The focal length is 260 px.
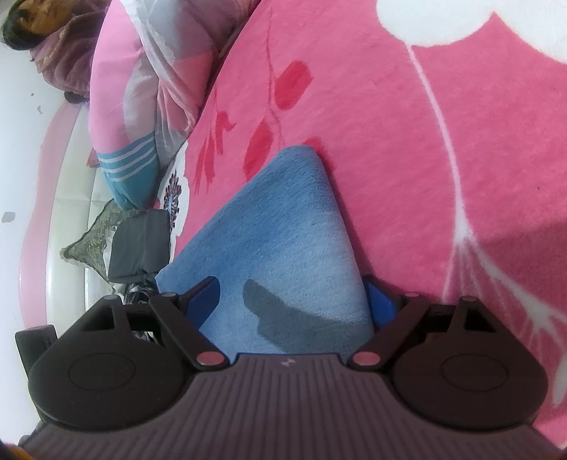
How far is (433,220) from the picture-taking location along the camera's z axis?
111 millimetres

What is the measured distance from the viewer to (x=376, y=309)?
0.10 metres

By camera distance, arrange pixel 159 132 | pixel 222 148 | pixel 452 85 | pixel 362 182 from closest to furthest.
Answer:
1. pixel 452 85
2. pixel 362 182
3. pixel 222 148
4. pixel 159 132

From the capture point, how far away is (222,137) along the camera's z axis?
12.84 inches

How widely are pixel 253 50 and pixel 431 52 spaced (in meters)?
0.25

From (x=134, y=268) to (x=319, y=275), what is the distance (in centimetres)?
56.1

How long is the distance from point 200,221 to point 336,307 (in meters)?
0.28

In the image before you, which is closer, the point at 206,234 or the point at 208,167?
the point at 206,234

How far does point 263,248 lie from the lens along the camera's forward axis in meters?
0.16

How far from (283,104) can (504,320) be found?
225 millimetres

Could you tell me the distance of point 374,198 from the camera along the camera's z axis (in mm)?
138

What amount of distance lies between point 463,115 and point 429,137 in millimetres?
22

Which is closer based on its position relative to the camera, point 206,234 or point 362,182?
point 362,182

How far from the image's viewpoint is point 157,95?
0.36 metres

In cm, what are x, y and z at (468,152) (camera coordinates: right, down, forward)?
(8.0, -3.1, 9.9)

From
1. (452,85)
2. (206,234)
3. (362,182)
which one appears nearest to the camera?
(452,85)

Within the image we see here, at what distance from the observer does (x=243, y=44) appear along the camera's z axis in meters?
0.31

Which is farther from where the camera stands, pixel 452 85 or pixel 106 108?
pixel 106 108

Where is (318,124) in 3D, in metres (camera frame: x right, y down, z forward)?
(0.020, -0.069, 0.181)

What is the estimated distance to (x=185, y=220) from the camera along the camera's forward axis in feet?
1.37

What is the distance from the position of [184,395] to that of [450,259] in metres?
0.11

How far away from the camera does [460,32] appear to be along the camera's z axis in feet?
0.31

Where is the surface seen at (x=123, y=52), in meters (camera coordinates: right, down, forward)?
(-0.269, -0.274, 0.302)
